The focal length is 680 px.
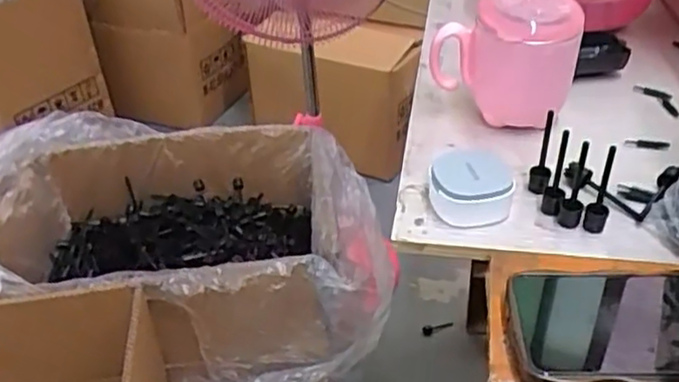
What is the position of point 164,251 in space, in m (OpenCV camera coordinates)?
(-0.261, 0.091, 1.025)

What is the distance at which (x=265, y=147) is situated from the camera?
1.095 metres

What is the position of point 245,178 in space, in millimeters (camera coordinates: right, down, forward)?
(-155, -20, 1124)

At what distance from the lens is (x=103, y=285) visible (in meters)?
0.802

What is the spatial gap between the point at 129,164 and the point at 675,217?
2.886 ft

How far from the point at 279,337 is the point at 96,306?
9.07 inches

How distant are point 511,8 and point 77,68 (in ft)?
4.981

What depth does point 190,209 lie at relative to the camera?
1070 millimetres

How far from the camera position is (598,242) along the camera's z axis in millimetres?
438

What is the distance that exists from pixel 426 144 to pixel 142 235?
2.129ft

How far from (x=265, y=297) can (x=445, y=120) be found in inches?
14.59

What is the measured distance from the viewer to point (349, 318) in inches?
35.19

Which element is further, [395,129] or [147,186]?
[395,129]

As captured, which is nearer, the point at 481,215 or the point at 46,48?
the point at 481,215

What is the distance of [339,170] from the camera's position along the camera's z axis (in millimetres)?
1097

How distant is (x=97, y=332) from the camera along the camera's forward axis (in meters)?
0.871

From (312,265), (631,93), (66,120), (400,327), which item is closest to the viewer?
(631,93)

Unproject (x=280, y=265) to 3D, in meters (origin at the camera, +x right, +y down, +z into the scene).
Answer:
(-0.070, 0.090, 0.813)

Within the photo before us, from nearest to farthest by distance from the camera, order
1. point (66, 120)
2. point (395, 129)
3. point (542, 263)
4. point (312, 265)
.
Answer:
1. point (542, 263)
2. point (312, 265)
3. point (66, 120)
4. point (395, 129)

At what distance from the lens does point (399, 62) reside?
5.067 ft

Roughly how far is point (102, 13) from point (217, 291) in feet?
4.169

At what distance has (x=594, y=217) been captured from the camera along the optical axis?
17.21 inches

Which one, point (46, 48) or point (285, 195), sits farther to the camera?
point (46, 48)
